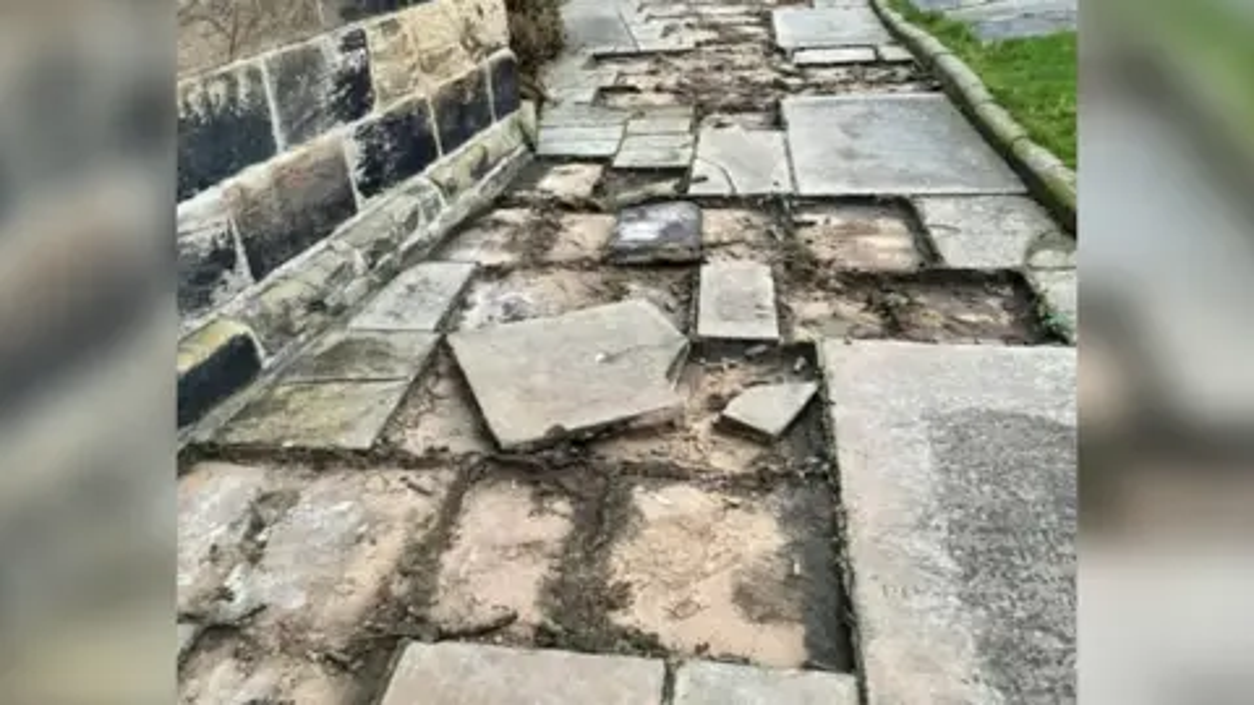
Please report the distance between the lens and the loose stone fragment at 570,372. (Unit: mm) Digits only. 4722
